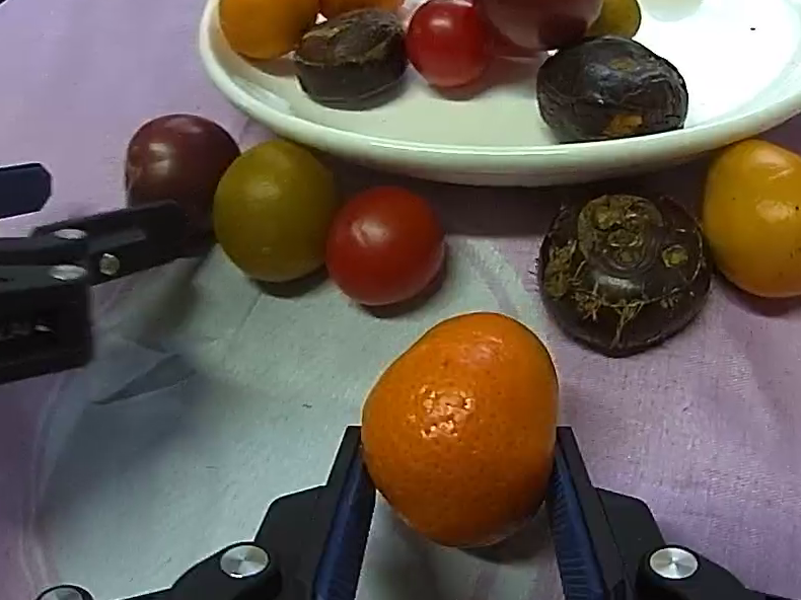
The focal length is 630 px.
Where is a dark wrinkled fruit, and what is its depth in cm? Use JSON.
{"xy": [623, 271], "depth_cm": 13.7}
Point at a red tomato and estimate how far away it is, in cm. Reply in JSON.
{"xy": [386, 243], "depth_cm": 15.0}
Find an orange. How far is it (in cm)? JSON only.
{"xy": [459, 418], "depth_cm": 9.5}
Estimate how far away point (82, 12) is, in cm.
34.1
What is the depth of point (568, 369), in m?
0.147
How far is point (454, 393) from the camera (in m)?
0.097
